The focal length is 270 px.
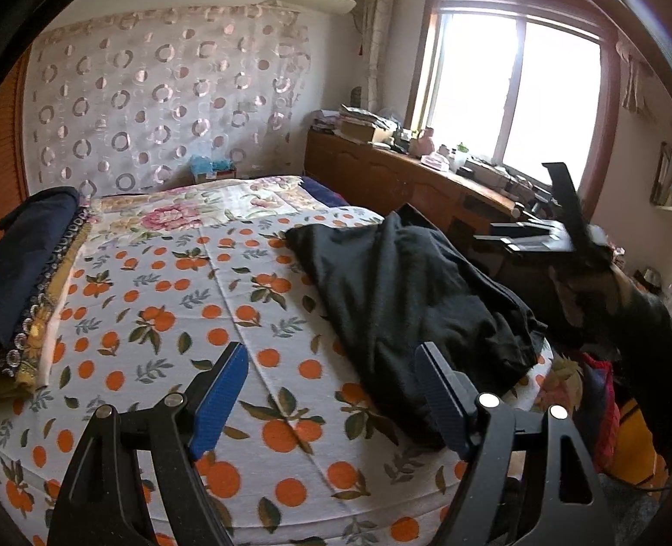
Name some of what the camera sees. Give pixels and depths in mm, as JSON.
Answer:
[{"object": "wooden cabinet", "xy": [407, 183], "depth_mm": 1495}, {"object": "black garment", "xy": [407, 292], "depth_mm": 273}]

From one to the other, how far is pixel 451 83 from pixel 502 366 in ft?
6.630

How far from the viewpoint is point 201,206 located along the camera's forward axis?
101.7cm

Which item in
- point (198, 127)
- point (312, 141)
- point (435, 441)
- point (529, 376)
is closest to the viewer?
point (435, 441)

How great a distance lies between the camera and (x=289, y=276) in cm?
31.1

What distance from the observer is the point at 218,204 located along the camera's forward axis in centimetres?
105.0

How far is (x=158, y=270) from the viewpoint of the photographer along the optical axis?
275 mm

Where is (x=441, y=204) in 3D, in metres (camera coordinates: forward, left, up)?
(1.364, -0.580, 0.379)

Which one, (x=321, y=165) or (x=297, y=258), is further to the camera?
(x=321, y=165)

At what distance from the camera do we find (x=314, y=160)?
2090 mm

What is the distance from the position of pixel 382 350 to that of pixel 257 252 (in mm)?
211

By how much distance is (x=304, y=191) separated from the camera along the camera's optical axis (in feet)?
4.286

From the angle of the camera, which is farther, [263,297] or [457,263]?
[457,263]

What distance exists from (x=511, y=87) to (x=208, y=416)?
198.3cm

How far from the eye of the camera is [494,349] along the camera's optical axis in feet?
0.717

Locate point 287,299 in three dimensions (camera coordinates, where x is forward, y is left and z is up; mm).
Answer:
(278, 50, -28)

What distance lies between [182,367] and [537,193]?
5.239 ft

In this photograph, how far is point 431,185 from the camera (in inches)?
54.24
